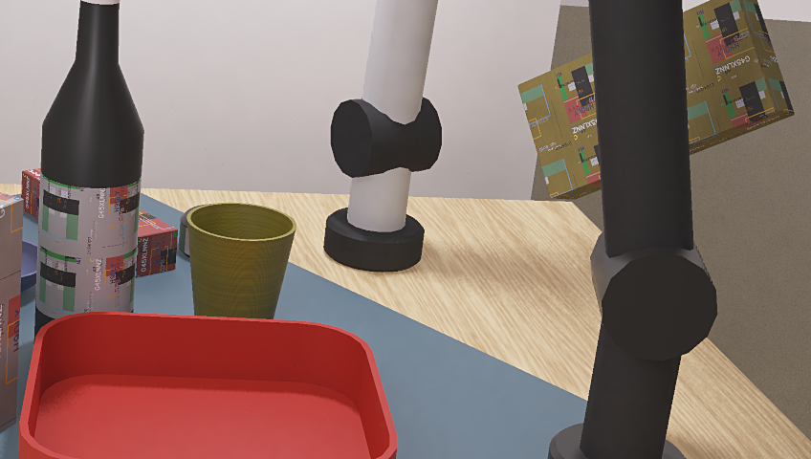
The estimated depth of the cup at 238,263 from the camera is 48.5 in.
The spot at pixel 669,384 and the cup at 238,263 are 14.7 in apart.
Measured point to point, the spot at pixel 459,446 and the spot at pixel 292,289 are 12.1 in apart.
In this image, the depth of the spot at pixel 623,294 is roughly 39.5 in.
The depth of the spot at pixel 689,376 is 51.8 in.
The estimated depth of the spot at pixel 596,412 from the camera is 41.8 in.
The distance from the camera to the spot at pixel 669,384 is 41.3 in.
The spot at pixel 459,446 lies at roughly 45.0 in from the camera.
